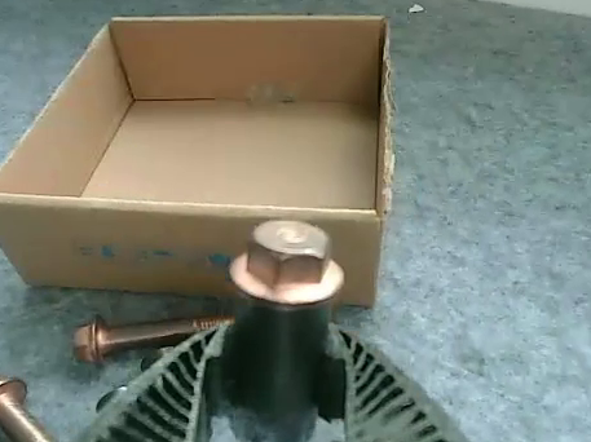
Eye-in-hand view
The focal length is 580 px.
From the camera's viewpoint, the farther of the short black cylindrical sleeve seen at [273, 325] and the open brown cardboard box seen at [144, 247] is the open brown cardboard box.
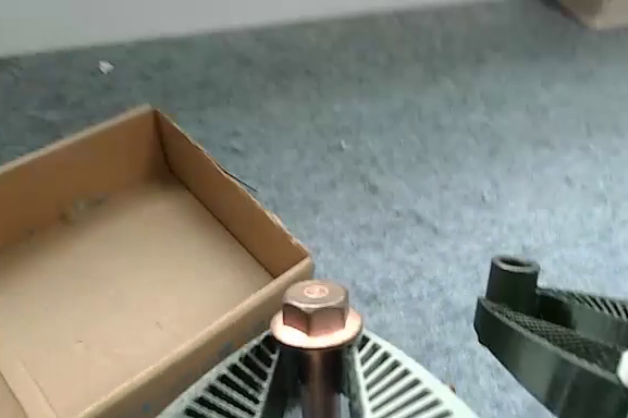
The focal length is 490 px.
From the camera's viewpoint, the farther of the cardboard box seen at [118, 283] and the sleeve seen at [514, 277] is the cardboard box.
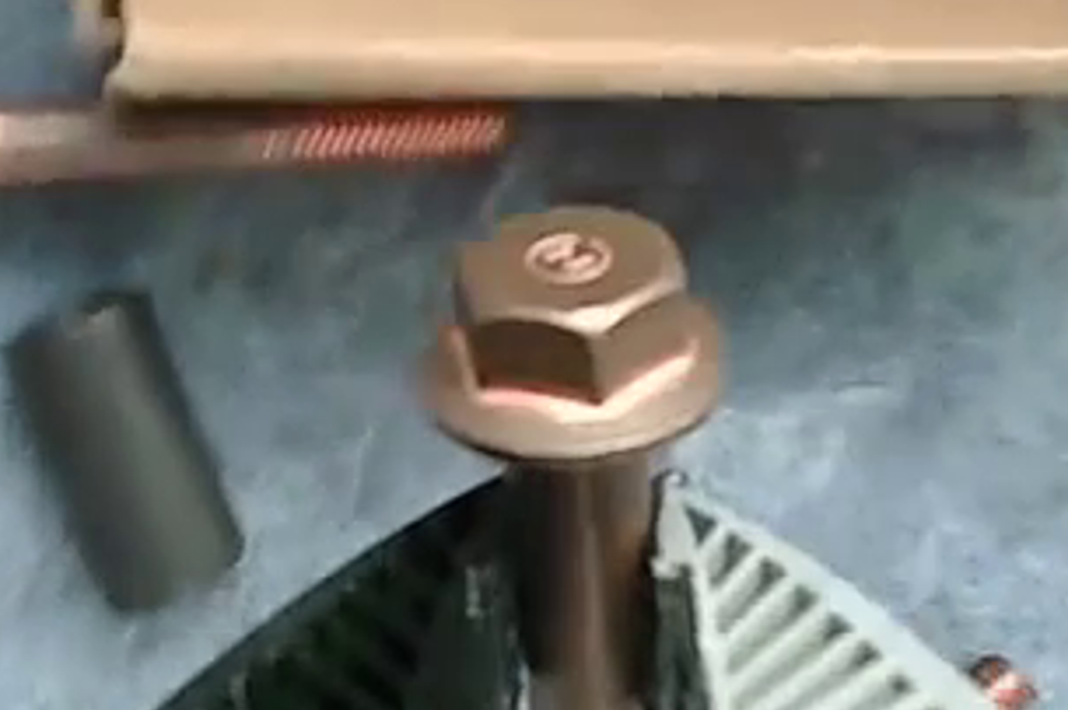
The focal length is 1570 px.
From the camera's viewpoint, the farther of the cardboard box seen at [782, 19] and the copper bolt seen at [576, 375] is the cardboard box.
